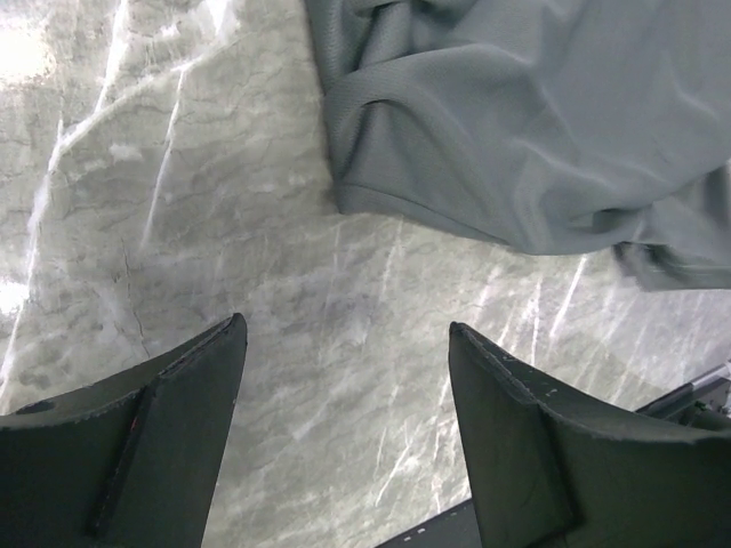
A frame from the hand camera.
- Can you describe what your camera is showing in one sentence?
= A piece of grey fabric lies on a shiny, grey marble-patterned surface, with two dark gripper fingers at the bottom of the view.
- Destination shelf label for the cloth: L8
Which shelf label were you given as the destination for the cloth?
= The cloth should go to the shelf labelled L8.
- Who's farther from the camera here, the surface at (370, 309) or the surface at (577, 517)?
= surface at (370, 309)
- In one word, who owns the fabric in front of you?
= Unknown
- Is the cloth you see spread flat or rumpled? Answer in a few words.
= Rumpled, with loose folds
